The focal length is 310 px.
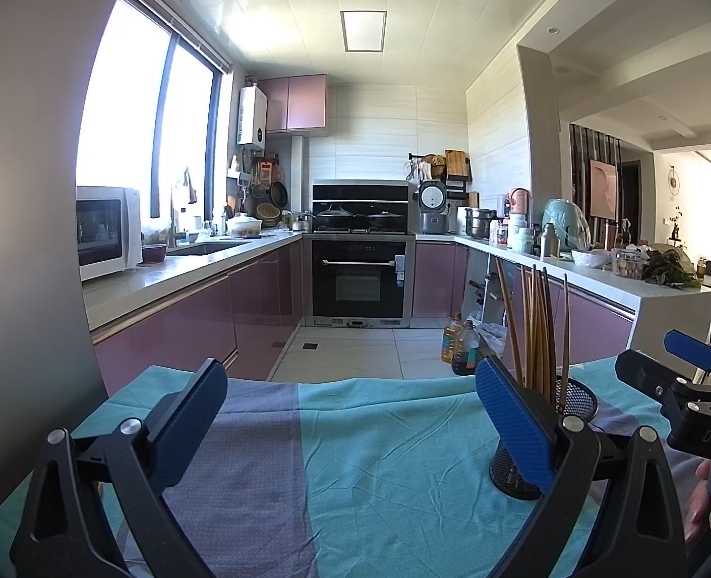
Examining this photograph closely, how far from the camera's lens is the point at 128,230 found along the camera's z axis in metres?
0.705

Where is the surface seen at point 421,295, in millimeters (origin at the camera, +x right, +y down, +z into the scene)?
(545, 54, 2529)

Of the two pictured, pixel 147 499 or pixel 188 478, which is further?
pixel 188 478

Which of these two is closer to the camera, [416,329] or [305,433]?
[305,433]

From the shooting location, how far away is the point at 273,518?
199 mm

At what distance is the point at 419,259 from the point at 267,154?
175.2cm

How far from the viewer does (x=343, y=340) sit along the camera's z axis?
2355mm

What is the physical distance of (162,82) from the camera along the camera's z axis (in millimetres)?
1266

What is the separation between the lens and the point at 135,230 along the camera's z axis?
76.4 cm

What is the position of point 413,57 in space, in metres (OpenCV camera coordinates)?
(0.483, -1.858, 1.974)

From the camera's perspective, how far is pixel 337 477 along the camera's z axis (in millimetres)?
255

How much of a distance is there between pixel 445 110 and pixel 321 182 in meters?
1.450

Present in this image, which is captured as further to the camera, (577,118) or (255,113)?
(577,118)

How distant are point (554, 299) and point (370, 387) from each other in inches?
37.85

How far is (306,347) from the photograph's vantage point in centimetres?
220.6

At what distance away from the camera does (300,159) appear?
2.744 metres

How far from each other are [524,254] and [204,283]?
136.4 centimetres

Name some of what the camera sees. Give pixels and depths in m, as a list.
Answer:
- oven [360, 279]: 2.520 m
- holder [575, 400]: 0.233 m
